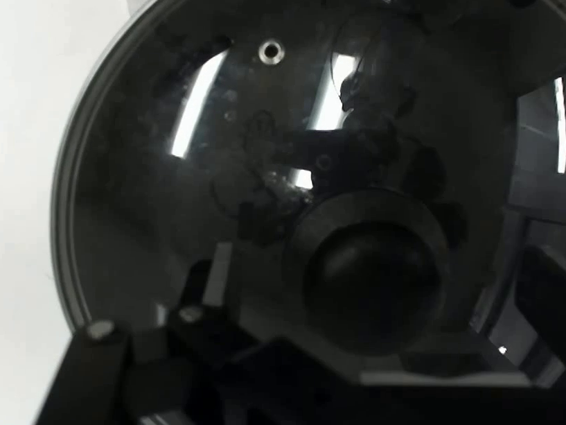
proximity winner the surface at (x=398, y=387) vs the surface at (x=56, y=117) - The surface at (x=398, y=387).
range to the surface at (x=95, y=47) - 31.0 centimeters.
the surface at (x=19, y=240) distance from viewpoint - 34.0 centimeters.
farther target (the surface at (x=79, y=417), the surface at (x=19, y=175)) - The surface at (x=19, y=175).
